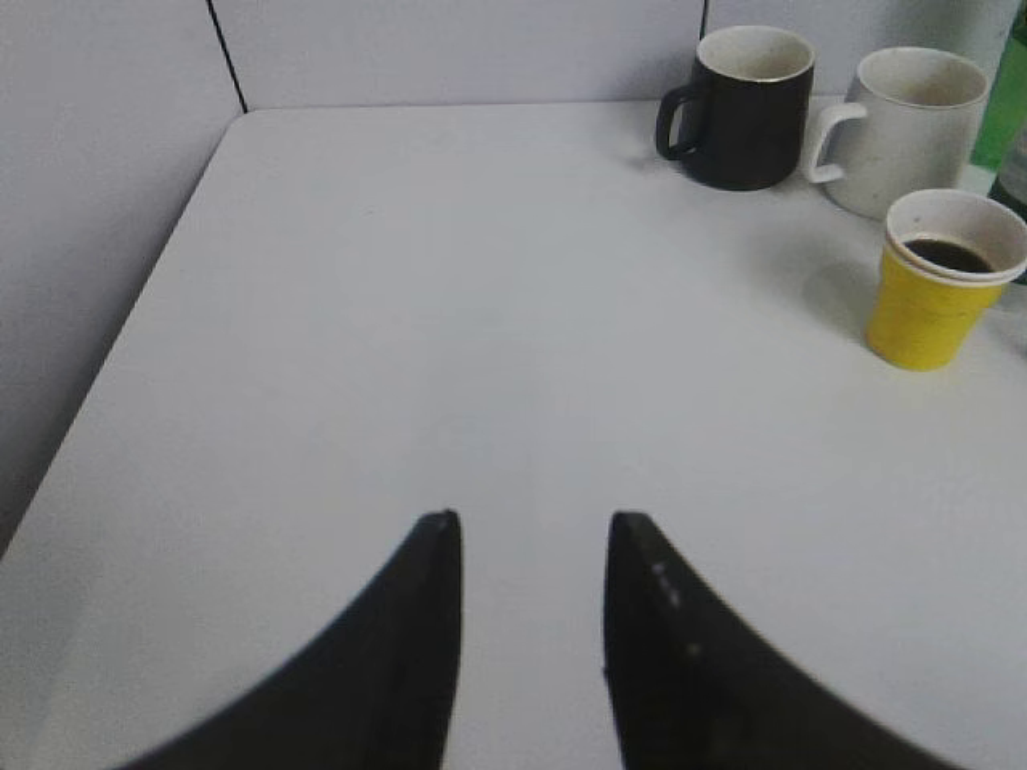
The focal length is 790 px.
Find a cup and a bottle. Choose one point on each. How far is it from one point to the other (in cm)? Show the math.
Cup: at (746, 95), depth ≈ 53.4 cm
Bottle: at (1006, 103), depth ≈ 55.3 cm
Difference across the image ≈ 18.6 cm
Depth difference = 55.3 - 53.4 = 1.9 cm
Distance = √(difference across the image² + depth difference²) = √(18.6² + 1.9²) = 18.7 cm
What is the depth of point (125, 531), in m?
0.397
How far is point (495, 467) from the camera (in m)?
0.415
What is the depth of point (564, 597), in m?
0.364
